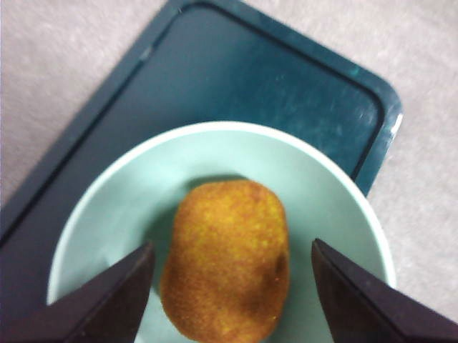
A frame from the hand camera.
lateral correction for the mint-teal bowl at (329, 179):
right
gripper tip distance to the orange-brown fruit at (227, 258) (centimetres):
0.7
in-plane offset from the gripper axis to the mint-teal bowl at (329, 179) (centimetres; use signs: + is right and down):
[3.8, -2.2]
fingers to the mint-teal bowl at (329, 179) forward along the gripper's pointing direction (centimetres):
1.8
